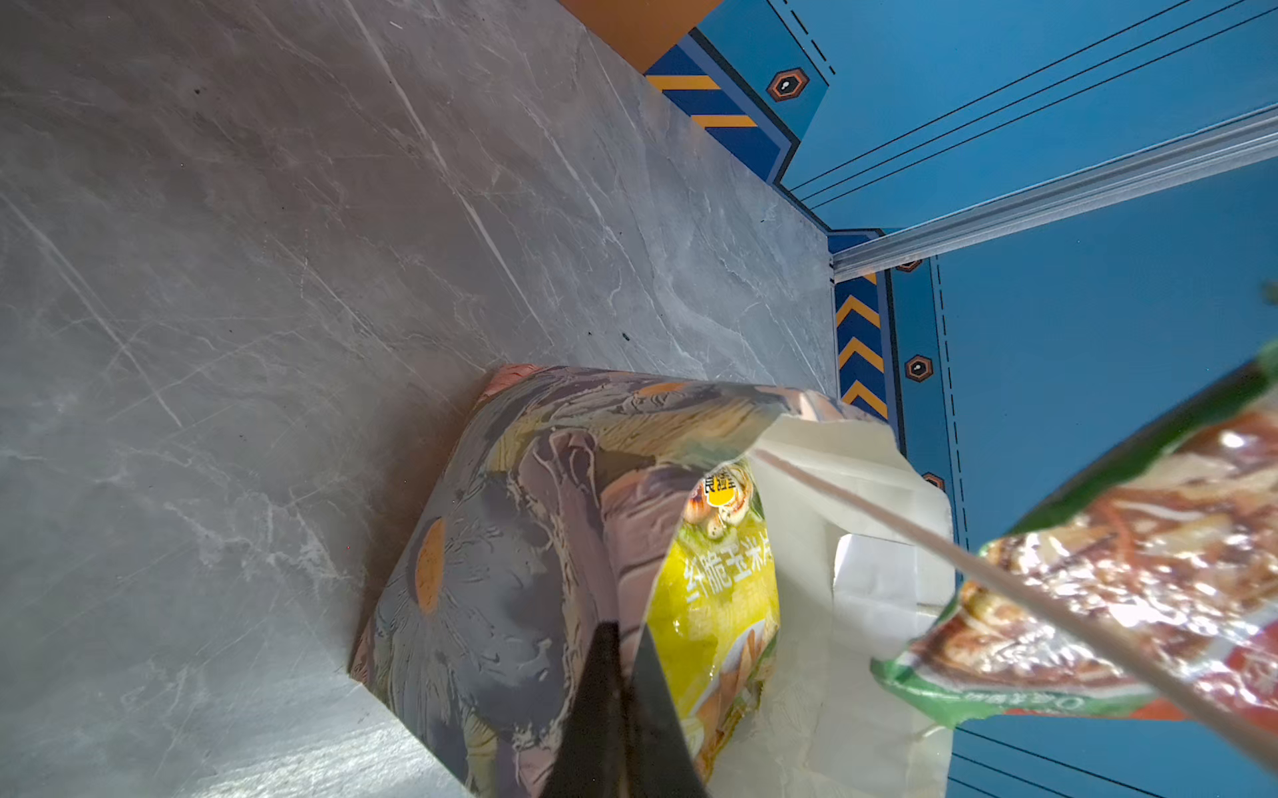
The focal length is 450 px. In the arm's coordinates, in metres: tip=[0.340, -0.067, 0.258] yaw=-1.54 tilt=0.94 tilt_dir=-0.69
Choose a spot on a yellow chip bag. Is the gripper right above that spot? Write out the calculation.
Yellow chip bag: at (716, 608)
Where the gripper would land: (559, 626)
Offset right in the image ≈ 0.125 m
Offset up in the image ≈ -0.025 m (measured in the arm's xy plane; from this camera angle, the point appears above the landing spot)
Image right, in the arm's axes = (cos(yaw), sin(yaw)) = (cos(-1.54), sin(-1.54)) = (0.031, -1.000)
Image up, in the arm's axes = (-sin(yaw), cos(yaw)) = (1.000, 0.031)
Move = offset right × image right + offset up × image up = 0.125 × (0.031, -1.000) + (-0.025) × (1.000, 0.031) = (-0.021, -0.126) m
New position = tip + move = (0.340, -0.067) + (-0.021, -0.126) = (0.319, -0.193) m
Length of the move = √((-0.021)² + (-0.126)²) = 0.128 m
Lined up (within 0.02 m)? 0.128 ≥ 0.02, so no
